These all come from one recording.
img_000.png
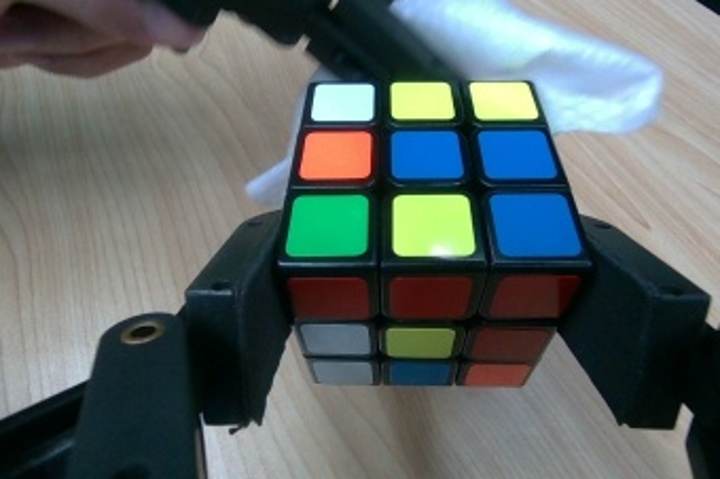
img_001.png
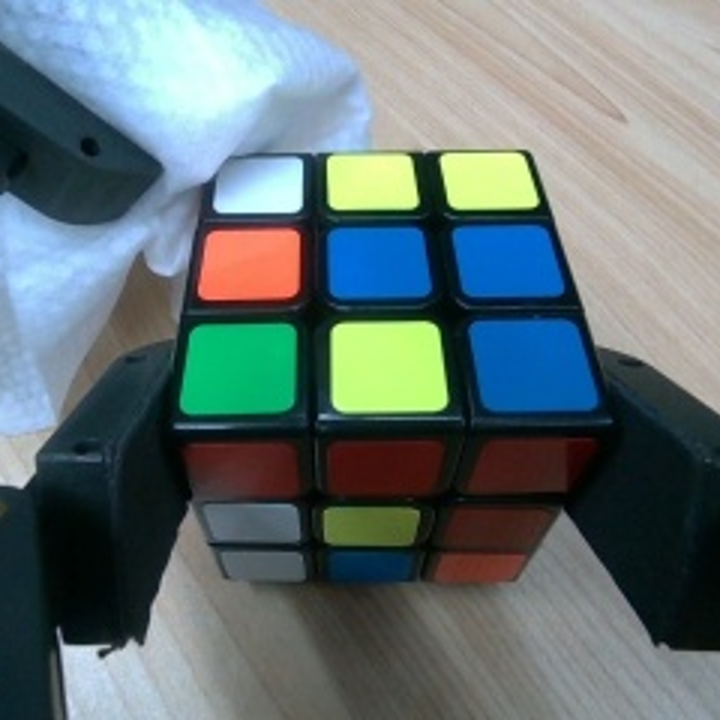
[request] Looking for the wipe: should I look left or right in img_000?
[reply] right
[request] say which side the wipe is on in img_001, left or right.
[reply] left
